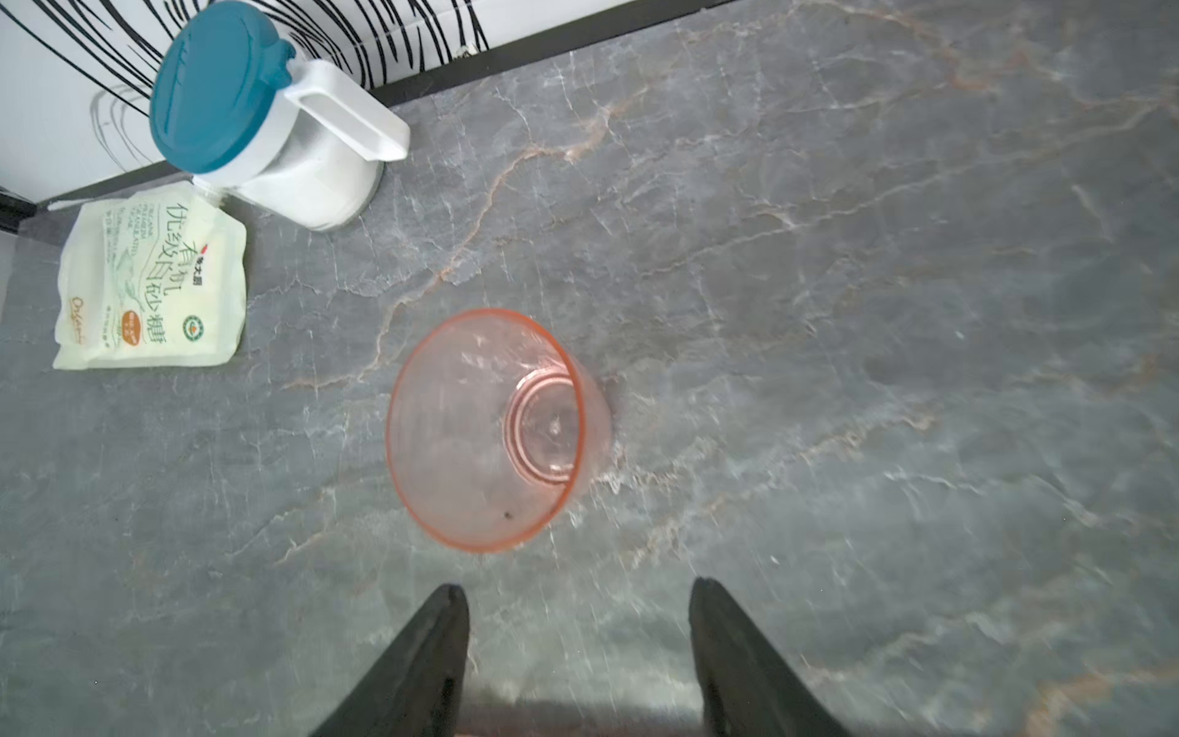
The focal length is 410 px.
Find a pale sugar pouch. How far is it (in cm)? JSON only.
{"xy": [153, 274], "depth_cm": 30.8}
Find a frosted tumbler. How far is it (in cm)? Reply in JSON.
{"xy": [497, 428], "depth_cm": 21.9}
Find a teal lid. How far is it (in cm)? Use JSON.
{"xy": [223, 70], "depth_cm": 20.1}
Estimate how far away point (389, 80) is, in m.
0.309
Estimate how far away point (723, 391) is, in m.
0.187
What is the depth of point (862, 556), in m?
0.162
